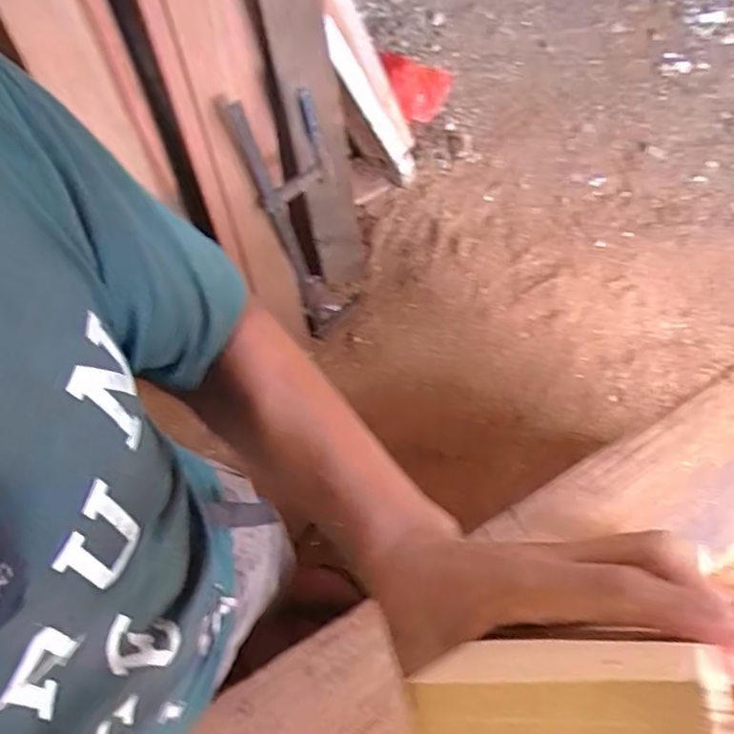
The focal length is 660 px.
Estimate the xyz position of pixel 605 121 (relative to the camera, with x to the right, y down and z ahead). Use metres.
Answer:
(0.760, -0.782, 2.094)

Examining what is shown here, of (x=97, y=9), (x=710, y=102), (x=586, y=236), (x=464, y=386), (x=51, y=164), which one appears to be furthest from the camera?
(x=710, y=102)

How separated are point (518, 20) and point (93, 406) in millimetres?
2310

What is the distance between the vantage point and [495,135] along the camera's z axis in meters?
2.02

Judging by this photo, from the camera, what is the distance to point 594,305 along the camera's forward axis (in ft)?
5.75

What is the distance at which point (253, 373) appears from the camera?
41.6 cm

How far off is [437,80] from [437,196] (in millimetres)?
342

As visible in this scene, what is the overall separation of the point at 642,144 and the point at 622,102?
169 millimetres

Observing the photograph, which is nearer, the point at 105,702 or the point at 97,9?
the point at 105,702

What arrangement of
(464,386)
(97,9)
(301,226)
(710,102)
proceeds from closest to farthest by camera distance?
(97,9)
(301,226)
(464,386)
(710,102)

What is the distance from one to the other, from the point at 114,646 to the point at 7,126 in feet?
0.89

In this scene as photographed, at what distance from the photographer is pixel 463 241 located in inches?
71.26

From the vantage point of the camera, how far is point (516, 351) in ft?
5.51

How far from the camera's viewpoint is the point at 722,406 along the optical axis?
3.019ft

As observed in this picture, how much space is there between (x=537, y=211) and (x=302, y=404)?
5.337 ft

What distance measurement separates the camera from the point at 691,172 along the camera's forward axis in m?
2.01

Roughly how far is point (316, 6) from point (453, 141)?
0.79 meters

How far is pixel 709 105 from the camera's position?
215.2 centimetres

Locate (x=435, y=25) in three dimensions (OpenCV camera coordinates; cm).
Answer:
(22.1, -110.8, 213.2)

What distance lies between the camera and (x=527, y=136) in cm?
202.7

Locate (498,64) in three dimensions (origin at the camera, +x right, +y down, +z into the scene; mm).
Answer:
(423, -978, 2124)

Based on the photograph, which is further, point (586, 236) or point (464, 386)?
point (586, 236)
